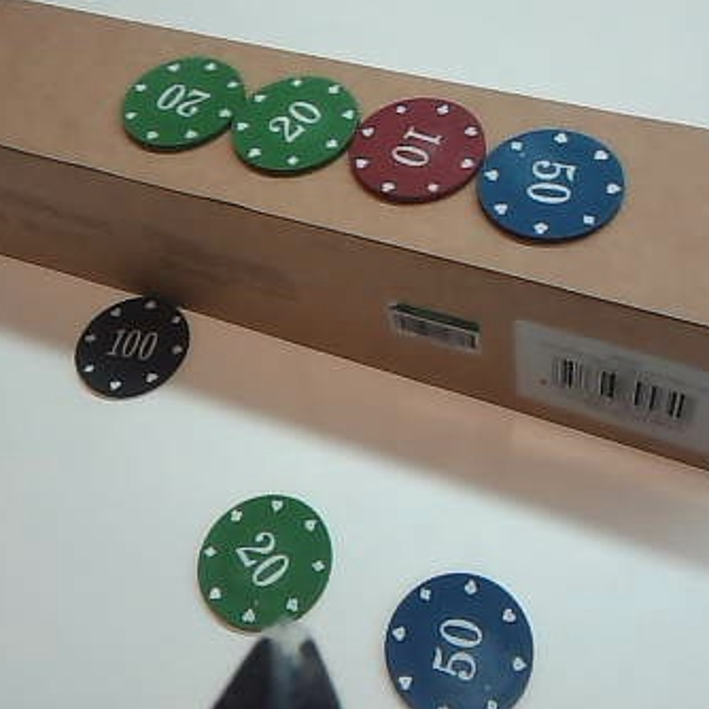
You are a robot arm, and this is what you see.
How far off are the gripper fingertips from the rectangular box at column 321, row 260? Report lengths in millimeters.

approx. 180 mm

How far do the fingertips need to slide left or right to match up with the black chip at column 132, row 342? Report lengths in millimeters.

left: 77 mm

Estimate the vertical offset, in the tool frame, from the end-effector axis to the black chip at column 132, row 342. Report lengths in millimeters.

down: 110 mm

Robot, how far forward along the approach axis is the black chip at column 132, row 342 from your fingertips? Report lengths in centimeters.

approx. 20.0 cm

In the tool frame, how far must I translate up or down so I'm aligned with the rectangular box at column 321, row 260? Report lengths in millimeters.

down: 59 mm

